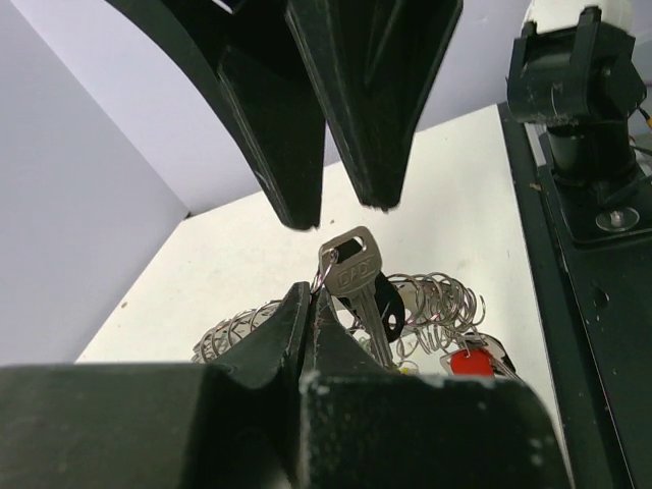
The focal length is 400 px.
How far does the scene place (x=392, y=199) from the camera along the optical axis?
130 millimetres

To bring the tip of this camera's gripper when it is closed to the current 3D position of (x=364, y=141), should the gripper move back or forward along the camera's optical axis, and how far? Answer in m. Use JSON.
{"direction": "back", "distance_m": 0.026}

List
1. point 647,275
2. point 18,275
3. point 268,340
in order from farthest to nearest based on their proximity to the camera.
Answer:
point 18,275, point 647,275, point 268,340

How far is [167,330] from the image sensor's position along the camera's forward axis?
1.924ft

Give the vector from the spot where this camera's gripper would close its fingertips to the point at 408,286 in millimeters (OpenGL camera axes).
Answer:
(40, 2, -17)

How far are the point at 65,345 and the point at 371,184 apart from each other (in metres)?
0.727

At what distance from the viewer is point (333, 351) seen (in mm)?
86

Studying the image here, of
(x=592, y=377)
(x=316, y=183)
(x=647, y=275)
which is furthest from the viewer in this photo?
(x=647, y=275)

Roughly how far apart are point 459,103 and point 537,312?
464 mm

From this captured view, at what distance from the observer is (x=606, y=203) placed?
13.48 inches

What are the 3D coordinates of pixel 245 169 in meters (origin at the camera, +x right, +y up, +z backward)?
(-0.171, 0.172, -0.867)

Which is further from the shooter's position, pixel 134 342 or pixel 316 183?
pixel 134 342

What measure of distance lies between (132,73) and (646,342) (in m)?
0.873

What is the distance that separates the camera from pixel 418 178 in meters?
0.556

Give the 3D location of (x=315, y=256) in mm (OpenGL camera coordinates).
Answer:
(-12, -10, -540)

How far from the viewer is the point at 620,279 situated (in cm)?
30.4

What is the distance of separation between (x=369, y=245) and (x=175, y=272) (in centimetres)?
65.2

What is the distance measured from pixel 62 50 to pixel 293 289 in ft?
2.948

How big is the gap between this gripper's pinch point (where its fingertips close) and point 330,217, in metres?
0.451

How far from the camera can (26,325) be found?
62.5 centimetres

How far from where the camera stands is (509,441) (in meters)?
0.030

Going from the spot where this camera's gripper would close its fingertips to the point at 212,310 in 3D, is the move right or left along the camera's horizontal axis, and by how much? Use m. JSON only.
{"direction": "left", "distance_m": 0.153}

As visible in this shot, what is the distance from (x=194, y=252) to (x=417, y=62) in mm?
688

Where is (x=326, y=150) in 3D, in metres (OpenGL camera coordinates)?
(0.005, 0.196, -0.795)

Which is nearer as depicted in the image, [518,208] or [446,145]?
[518,208]

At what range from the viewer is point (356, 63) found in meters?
0.119

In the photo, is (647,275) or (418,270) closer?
(647,275)
